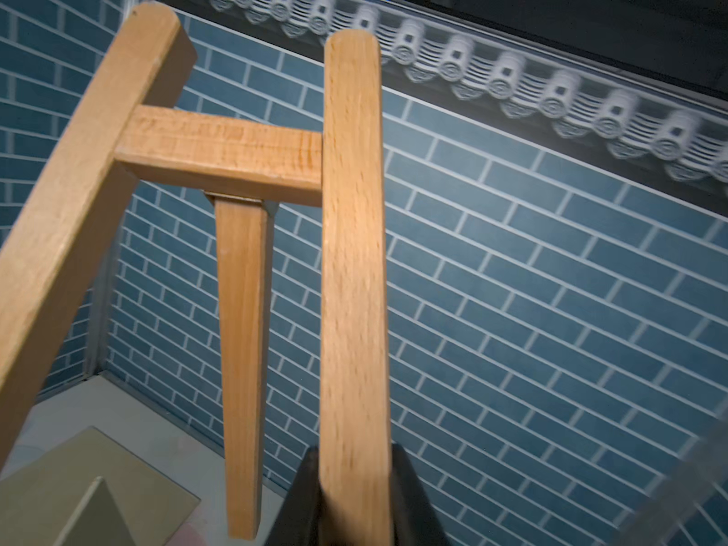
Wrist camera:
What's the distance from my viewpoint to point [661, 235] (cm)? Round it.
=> 48 centimetres
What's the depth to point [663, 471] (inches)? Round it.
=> 21 inches
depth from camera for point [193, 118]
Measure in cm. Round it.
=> 10 centimetres
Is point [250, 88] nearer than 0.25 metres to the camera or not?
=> No
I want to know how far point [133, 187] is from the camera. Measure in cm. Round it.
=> 10 centimetres
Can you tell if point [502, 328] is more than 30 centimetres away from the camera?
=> Yes
